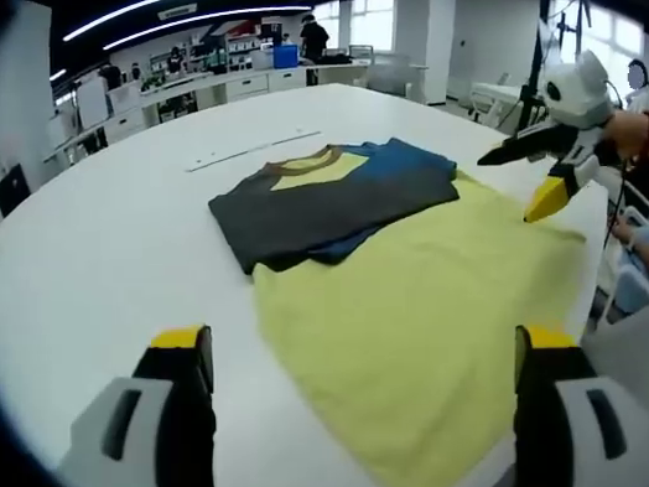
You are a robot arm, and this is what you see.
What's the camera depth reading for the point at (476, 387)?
Around 0.147 meters.
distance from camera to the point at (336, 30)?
Around 4.952 meters.
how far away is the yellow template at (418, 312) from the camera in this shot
Around 0.202 meters.
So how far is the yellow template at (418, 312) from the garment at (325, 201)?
Around 0.178 meters.
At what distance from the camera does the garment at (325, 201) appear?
Around 0.319 meters.
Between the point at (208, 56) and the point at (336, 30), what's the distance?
Around 3.222 meters.
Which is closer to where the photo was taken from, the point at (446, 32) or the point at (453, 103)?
The point at (446, 32).
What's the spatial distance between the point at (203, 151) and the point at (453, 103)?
Around 4.938 meters.
